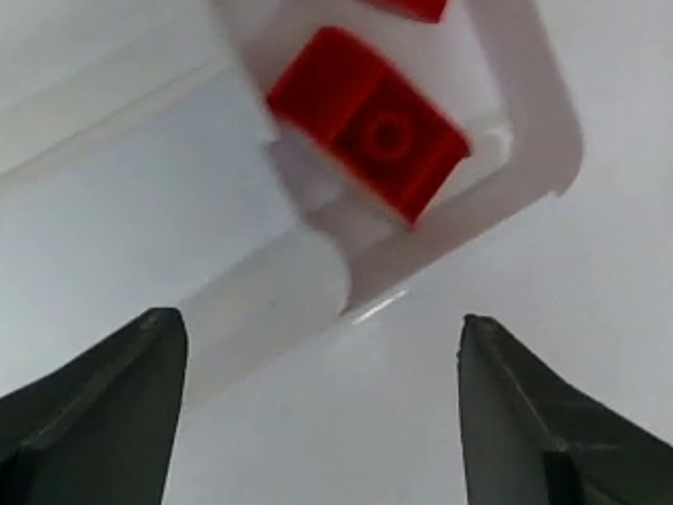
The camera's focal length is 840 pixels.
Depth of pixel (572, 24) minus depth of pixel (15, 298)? Roughly 5.8 cm.
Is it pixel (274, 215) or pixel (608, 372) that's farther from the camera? Pixel (608, 372).
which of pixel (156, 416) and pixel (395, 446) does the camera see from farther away Pixel (395, 446).
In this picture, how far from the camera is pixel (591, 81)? Roughly 31.7 cm.
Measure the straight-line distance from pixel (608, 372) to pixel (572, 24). Roughly 14.4 cm.
